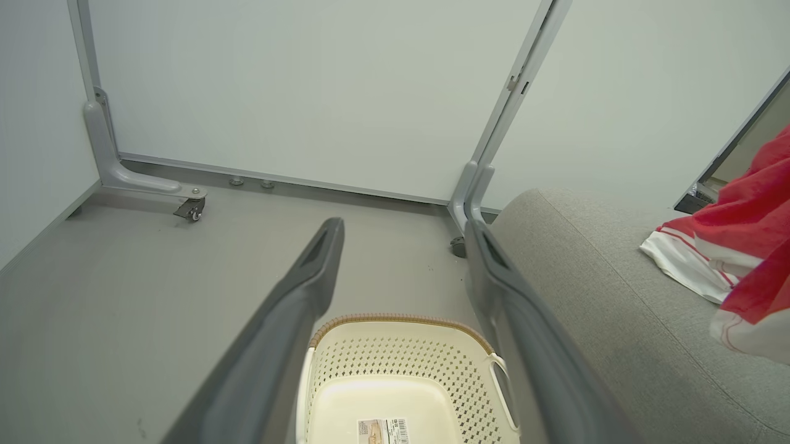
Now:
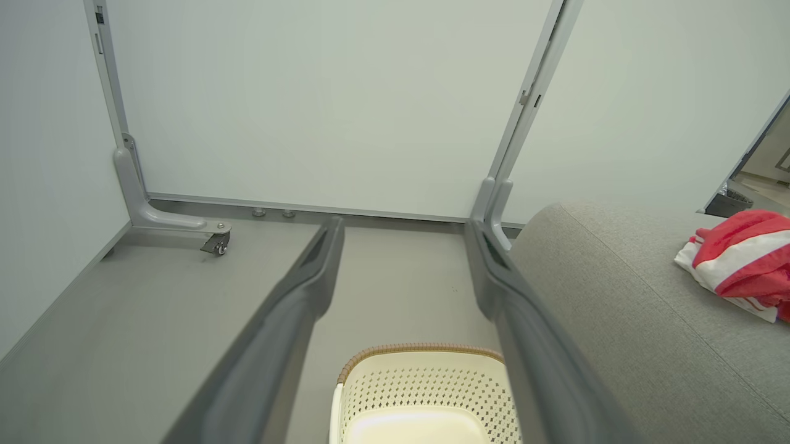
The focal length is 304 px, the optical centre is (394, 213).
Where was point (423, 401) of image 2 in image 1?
[393, 370]
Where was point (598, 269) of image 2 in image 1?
[568, 251]
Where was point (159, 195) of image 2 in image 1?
[132, 155]
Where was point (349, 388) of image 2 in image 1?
[320, 354]
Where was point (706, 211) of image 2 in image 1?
[675, 207]
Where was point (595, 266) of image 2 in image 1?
[566, 248]
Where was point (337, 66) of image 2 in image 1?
[326, 33]
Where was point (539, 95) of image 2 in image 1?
[527, 82]
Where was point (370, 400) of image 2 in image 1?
[340, 367]
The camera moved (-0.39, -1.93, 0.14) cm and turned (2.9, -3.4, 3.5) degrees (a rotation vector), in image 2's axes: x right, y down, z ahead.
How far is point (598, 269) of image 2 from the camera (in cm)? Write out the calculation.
Match in image 1: (568, 251)
Lens distortion: small
With the camera's turn undone = (568, 251) rotated by (-2.9, 3.4, -3.5) degrees = (597, 257)
Disparity in y = 257 − 269 = -12 px
Pixels from centre = 257 − 213 = 44 px
Depth = (focal length × move down − pixels from centre × move ahead) ÷ disparity = (304 × (-1.93) − 44 × 0.14) ÷ (-12) = (-586.72 − 6.16) ÷ (-12) = -592.88 ÷ (-12) = 49.4 cm
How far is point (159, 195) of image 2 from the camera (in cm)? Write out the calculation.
Match in image 1: (132, 155)
Lens distortion: too large to triangulate
Depth by eye ≈ 77.9 cm
